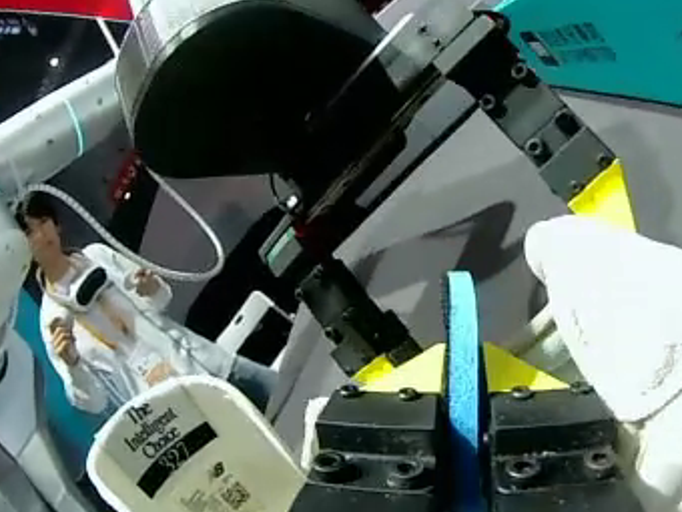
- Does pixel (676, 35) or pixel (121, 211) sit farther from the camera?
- Pixel (121, 211)
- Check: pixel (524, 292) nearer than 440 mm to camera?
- Yep
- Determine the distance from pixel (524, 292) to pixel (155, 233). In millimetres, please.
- 2869 mm
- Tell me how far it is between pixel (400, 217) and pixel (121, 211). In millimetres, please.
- 2956 mm
